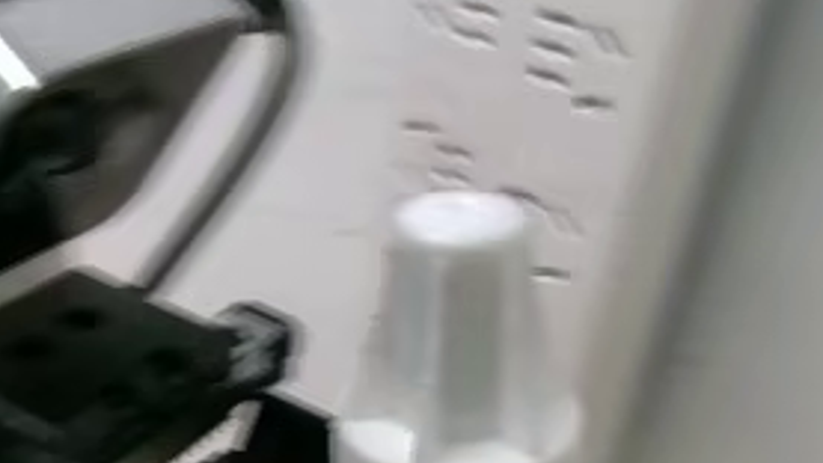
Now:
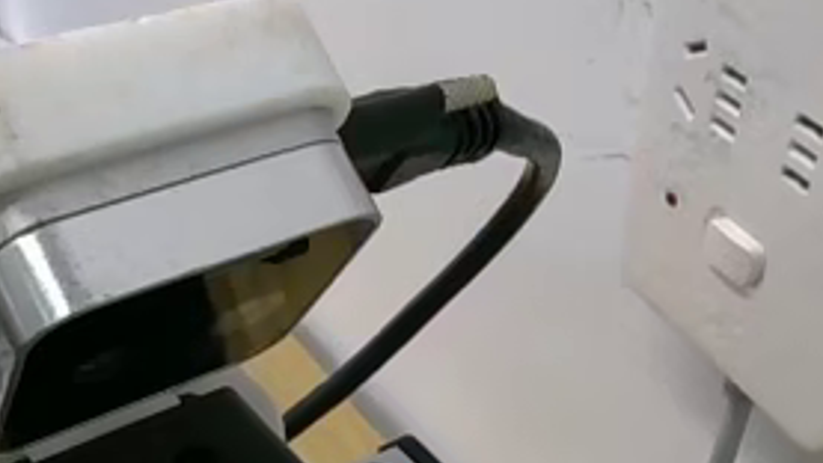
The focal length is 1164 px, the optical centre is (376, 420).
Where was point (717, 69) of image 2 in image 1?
[430, 146]
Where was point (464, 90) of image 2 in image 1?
moved
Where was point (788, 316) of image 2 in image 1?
hidden
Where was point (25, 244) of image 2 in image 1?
moved
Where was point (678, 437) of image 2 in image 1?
out of view
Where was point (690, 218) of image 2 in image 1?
hidden
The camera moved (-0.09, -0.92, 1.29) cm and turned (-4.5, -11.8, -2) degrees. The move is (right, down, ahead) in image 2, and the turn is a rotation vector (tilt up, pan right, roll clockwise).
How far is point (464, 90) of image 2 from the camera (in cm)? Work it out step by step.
In image 1: it moved, so can't triangulate
Depth by eye ≈ 13.7 cm
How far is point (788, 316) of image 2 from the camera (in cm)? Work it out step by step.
In image 1: hidden, so can't triangulate
Depth by eye ≈ 25.9 cm
